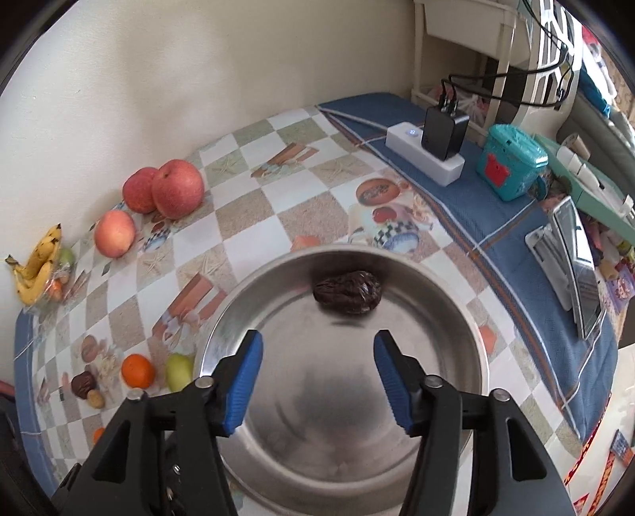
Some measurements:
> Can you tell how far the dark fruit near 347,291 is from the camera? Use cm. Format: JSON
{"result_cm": 19}
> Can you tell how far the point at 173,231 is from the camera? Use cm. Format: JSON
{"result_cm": 28}
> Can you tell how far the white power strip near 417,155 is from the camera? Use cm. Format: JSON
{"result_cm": 27}
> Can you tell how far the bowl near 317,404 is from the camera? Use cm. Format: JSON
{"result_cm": 18}
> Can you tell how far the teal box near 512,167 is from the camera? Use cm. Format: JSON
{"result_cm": 21}
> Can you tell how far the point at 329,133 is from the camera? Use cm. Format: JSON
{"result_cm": 34}
